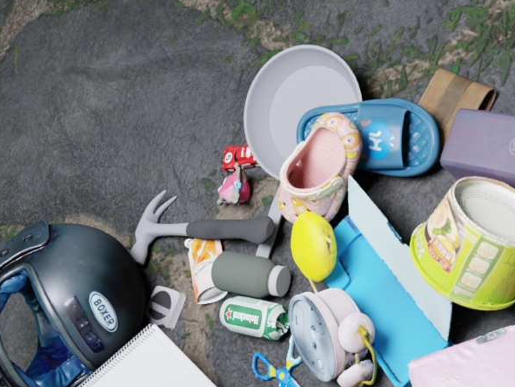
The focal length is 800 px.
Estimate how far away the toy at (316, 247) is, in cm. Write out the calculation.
Opposite edges: (305, 210), (320, 281)
Real size ≈ 9.7 cm
Size in the image = √((320 - 305)² + (281 - 210)²) = 73 px
Distance = focal length × real size / size in the image = 800 × 9.7 / 73 = 106.3 cm
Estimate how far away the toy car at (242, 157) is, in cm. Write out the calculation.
Opposite edges: (221, 162), (257, 162)
Real size ≈ 5.7 cm
Size in the image = 257 - 221 = 36 px
Distance = focal length × real size / size in the image = 800 × 5.7 / 36 = 126.7 cm
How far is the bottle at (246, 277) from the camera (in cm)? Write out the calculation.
Opposite edges: (211, 267), (290, 285)
Real size ≈ 11.8 cm
Size in the image = √((290 - 211)² + (285 - 267)²) = 81 px
Distance = focal length × real size / size in the image = 800 × 11.8 / 81 = 116.5 cm
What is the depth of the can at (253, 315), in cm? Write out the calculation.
Opposite edges: (219, 311), (288, 324)
Real size ≈ 10.2 cm
Size in the image = √((288 - 219)² + (324 - 311)²) = 70 px
Distance = focal length × real size / size in the image = 800 × 10.2 / 70 = 116.6 cm
